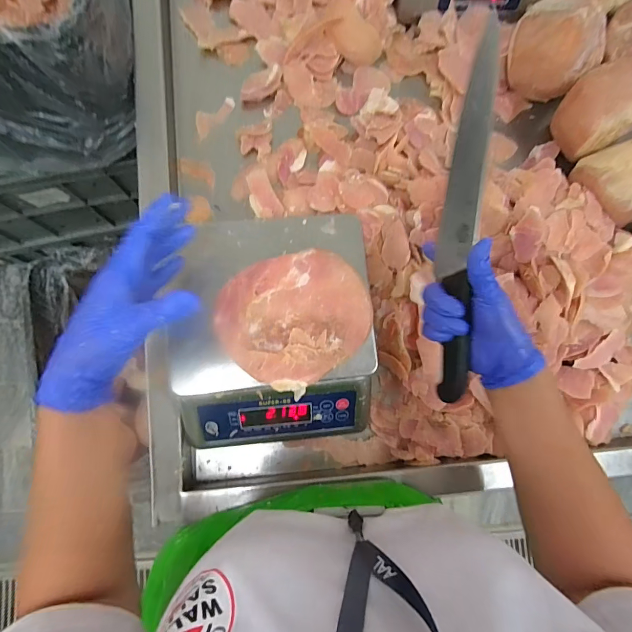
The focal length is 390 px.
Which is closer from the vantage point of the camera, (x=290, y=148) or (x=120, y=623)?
(x=120, y=623)

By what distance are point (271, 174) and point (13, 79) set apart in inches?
11.91

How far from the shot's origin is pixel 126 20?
1.685 ft

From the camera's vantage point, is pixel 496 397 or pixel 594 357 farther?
pixel 594 357

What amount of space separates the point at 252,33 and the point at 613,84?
0.493 metres

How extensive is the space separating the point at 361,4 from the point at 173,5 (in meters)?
0.272

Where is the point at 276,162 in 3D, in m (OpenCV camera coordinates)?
(-0.055, -0.214, 0.560)

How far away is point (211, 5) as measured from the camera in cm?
59.2

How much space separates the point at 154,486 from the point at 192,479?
1.89 inches

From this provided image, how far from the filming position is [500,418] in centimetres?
37.6

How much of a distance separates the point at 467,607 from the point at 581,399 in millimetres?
385

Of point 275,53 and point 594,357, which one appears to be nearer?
point 594,357

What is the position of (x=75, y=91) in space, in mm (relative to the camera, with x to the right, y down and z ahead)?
(-285, -266, 481)

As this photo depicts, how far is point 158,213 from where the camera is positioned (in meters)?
0.328

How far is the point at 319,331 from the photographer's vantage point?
1.169ft

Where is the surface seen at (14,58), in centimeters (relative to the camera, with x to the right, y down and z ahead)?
(-31.5, -26.9, 42.6)

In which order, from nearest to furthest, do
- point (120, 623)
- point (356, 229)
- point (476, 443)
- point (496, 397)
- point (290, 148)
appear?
point (120, 623), point (496, 397), point (356, 229), point (476, 443), point (290, 148)

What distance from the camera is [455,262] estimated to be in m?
0.397

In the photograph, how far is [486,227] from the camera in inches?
19.22

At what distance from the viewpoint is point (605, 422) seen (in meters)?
0.498

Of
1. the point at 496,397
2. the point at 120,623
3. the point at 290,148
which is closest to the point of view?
the point at 120,623

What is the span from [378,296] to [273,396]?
0.617ft

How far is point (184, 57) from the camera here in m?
0.584
